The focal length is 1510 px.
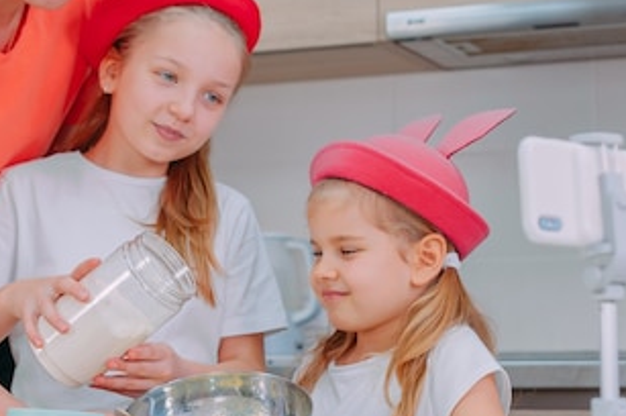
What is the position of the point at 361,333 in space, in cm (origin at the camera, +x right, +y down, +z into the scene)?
(6, 15, 179)

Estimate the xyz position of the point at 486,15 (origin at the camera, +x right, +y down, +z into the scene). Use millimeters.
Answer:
(316, -351, 2755)

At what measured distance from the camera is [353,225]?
1727 mm

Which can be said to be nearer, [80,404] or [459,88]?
[80,404]

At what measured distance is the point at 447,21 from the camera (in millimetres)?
2779

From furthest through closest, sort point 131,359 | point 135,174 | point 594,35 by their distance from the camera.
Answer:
point 594,35
point 135,174
point 131,359

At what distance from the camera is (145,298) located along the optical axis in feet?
4.25

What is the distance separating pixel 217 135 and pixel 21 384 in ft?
5.59

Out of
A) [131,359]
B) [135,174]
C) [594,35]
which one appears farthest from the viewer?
[594,35]

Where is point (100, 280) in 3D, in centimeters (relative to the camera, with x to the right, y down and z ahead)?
(-18, 6, 131)

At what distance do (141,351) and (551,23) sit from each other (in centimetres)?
142

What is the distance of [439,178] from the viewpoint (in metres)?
1.67

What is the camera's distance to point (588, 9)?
270 centimetres

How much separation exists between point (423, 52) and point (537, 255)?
0.48 metres

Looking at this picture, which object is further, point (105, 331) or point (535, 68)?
point (535, 68)

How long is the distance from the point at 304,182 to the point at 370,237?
1545 mm

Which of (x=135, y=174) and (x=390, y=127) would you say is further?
(x=390, y=127)

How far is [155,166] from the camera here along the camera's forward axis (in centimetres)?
182

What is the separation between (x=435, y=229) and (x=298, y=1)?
132 cm

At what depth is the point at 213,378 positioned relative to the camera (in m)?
1.46

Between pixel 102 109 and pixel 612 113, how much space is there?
1.46m

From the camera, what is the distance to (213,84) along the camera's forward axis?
1.75 meters

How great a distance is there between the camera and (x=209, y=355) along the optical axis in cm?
175
